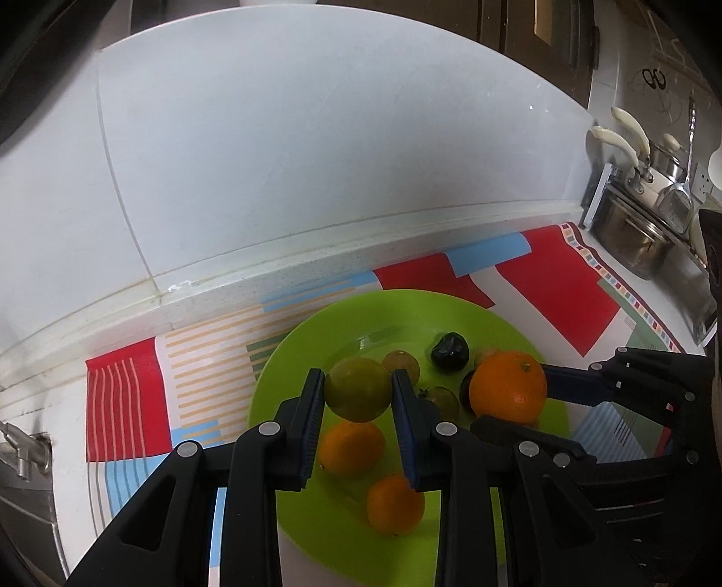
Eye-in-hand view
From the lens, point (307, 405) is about 9 cm away.
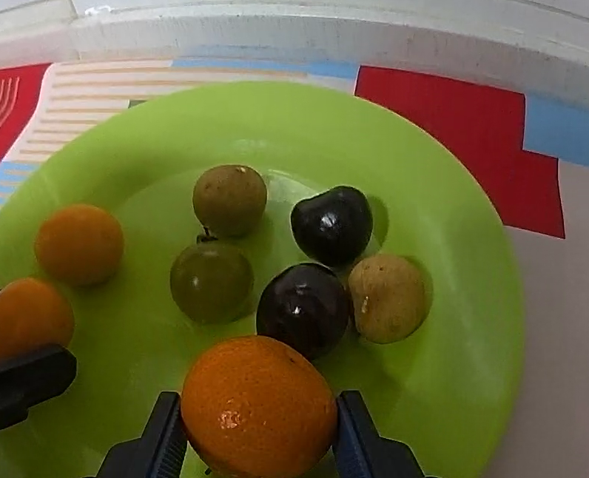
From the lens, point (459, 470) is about 11 cm away.
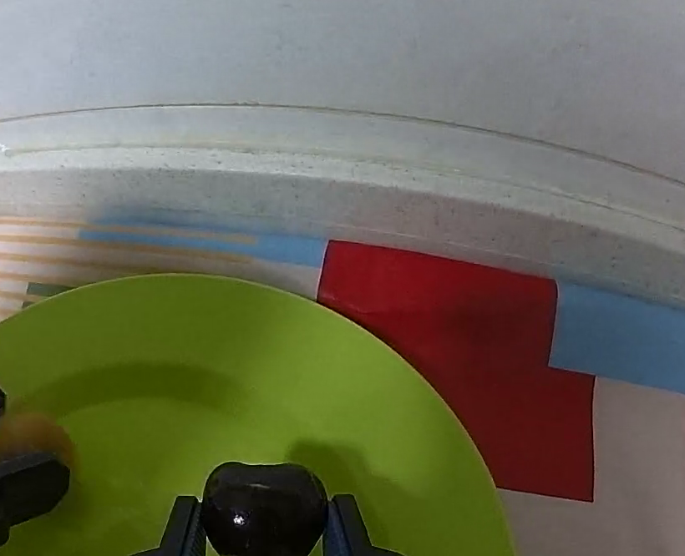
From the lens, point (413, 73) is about 16 cm away.
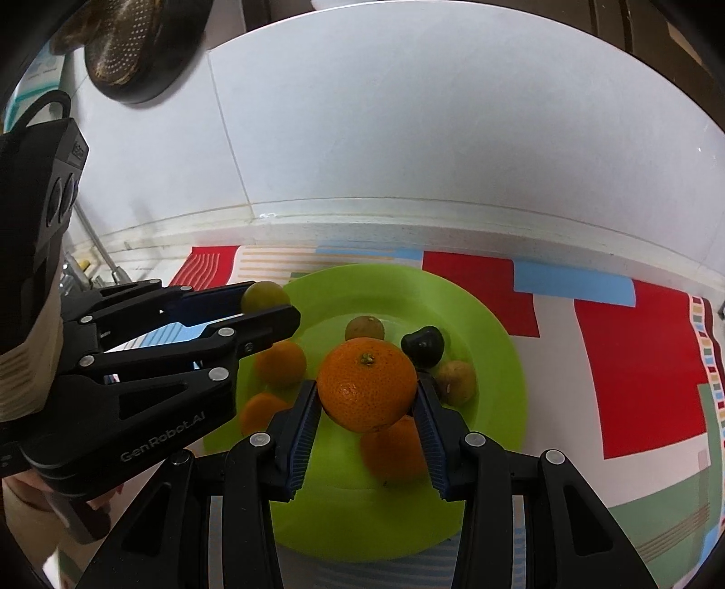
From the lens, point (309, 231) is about 27 cm away.
